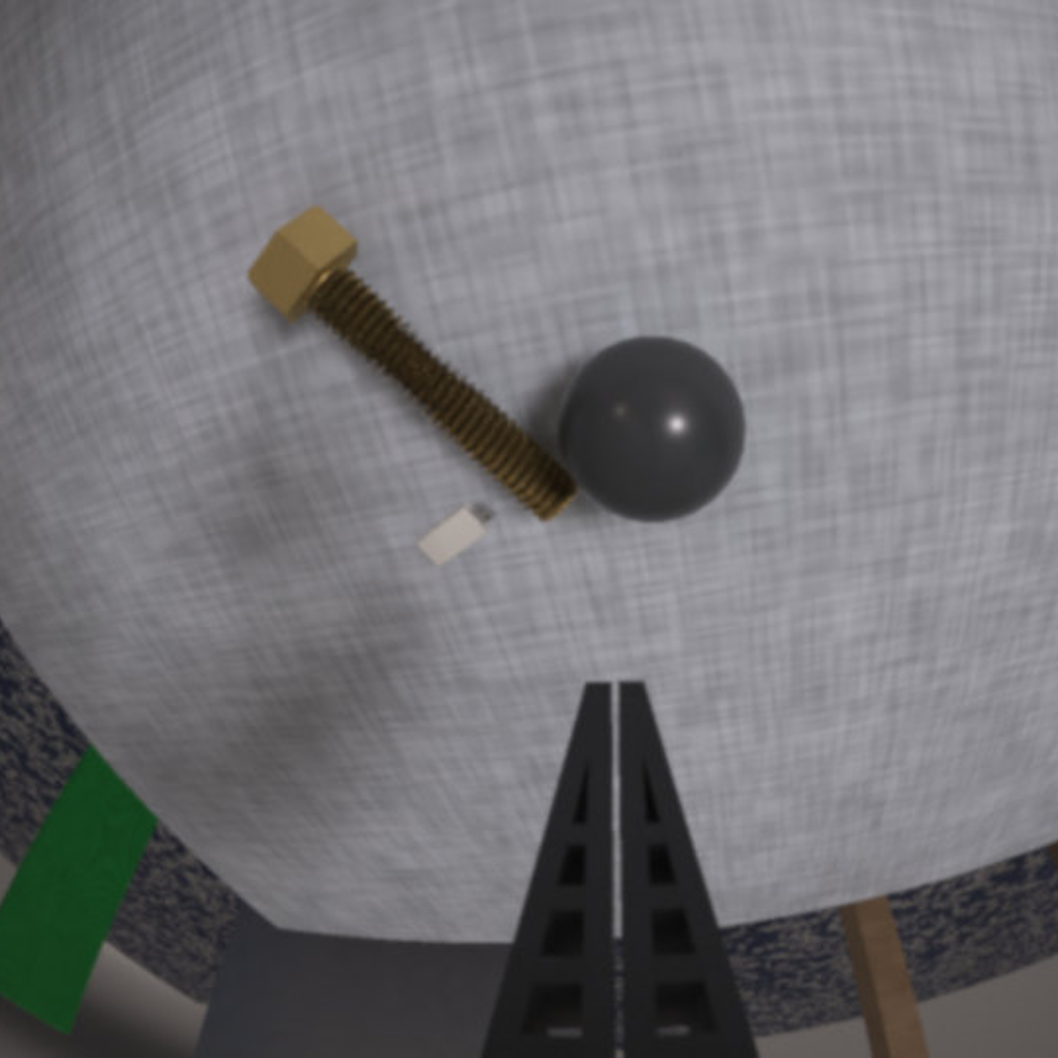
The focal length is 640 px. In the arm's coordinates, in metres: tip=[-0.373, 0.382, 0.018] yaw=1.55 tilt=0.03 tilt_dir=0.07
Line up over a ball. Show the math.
Ball: pixel (651, 428)
Going straight down, the gripper lands at: (611, 474)
Gap right in the picture ≈ 0.011 m
Gap up in the picture ≈ 0.013 m
Picture right, in the arm's axes = (cos(yaw), sin(yaw)) = (cos(1.55), sin(1.55)) = (0.021, 1.000)
Picture up, in the arm's axes = (-sin(yaw), cos(yaw)) = (-1.000, 0.021)
Move = gap right * picture right + gap up * picture up = 0.011 * (0.021, 1.000) + 0.013 * (-1.000, 0.021) = (-0.013, 0.011) m
Goal = tip + move = (-0.373, 0.382) + (-0.013, 0.011) = (-0.386, 0.393) m
Length of the move = sqrt((-0.013)^2 + 0.011^2) = 0.017 m
Lined up to begin with (within 0.02 m)? 0.017 < 0.02, so yes
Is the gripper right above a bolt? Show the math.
Bolt: pixel (347, 306)
Going straight down, the gripper lands at: (611, 474)
Gap right in the picture ≈ -0.078 m
Gap up in the picture ≈ 0.044 m
Picture right, in the arm's axes = (cos(yaw), sin(yaw)) = (cos(1.55), sin(1.55)) = (0.021, 1.000)
Picture up, in the arm's axes = (-sin(yaw), cos(yaw)) = (-1.000, 0.021)
Move = gap right * picture right + gap up * picture up = -0.078 * (0.021, 1.000) + 0.044 * (-1.000, 0.021) = (-0.046, -0.077) m
Goal = tip + move = (-0.373, 0.382) + (-0.046, -0.077) = (-0.419, 0.305) m
Length of the move = sqrt((-0.046)^2 + (-0.077)^2) = 0.090 m
Lined up (within 0.02 m)? 0.090 >= 0.02, so no
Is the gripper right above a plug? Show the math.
Plug: pixel (457, 531)
Going straight down, the gripper lands at: (611, 474)
Gap right in the picture ≈ -0.058 m
Gap up in the picture ≈ -0.046 m
Picture right, in the arm's axes = (cos(yaw), sin(yaw)) = (cos(1.55), sin(1.55)) = (0.021, 1.000)
Picture up, in the arm's axes = (-sin(yaw), cos(yaw)) = (-1.000, 0.021)
Move = gap right * picture right + gap up * picture up = -0.058 * (0.021, 1.000) + (-0.046) * (-1.000, 0.021) = (0.045, -0.059) m
Goal = tip + move = (-0.373, 0.382) + (0.045, -0.059) = (-0.328, 0.323) m
Length of the move = sqrt(0.045^2 + (-0.059)^2) = 0.074 m
Lined up (within 0.02 m)? 0.074 >= 0.02, so no
